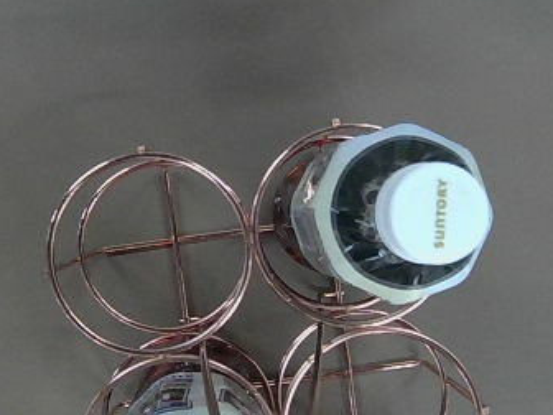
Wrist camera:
A straight line from the surface at column 91, row 293 to the surface at column 89, row 272 would be 0.5 in long.
From the lens, the surface at column 91, row 293 is about 17.0 in away.
The distance between the camera and the surface at column 234, row 130 comes out to 17.0 in.
In the real scene, the surface at column 328, row 343 and the surface at column 392, row 157 are separated by 8.0 in, point to point.
Checking the surface at column 89, row 272 against the surface at column 392, row 157, the farther from the camera turns out to be the surface at column 89, row 272.
The surface at column 542, row 233 sits 17.2 in from the camera.
